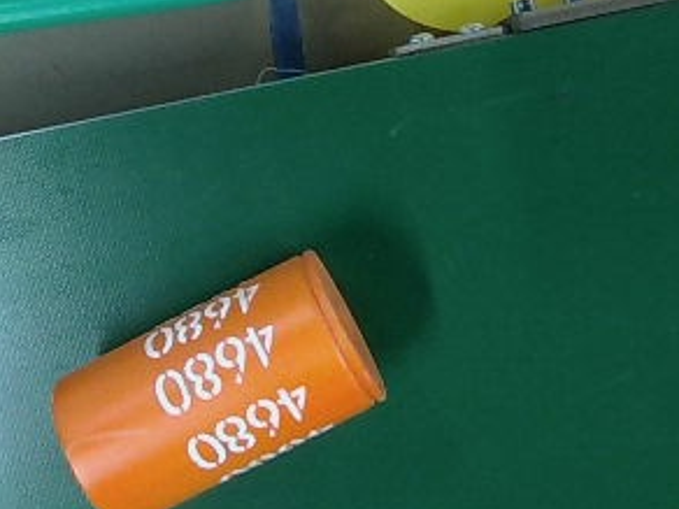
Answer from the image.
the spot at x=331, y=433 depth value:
12.5 inches
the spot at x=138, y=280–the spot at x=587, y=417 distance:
5.4 inches
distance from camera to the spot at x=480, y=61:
12.0 inches
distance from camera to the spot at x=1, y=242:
12.2 inches
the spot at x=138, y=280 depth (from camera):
12.3 inches
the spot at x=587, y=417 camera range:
12.5 inches
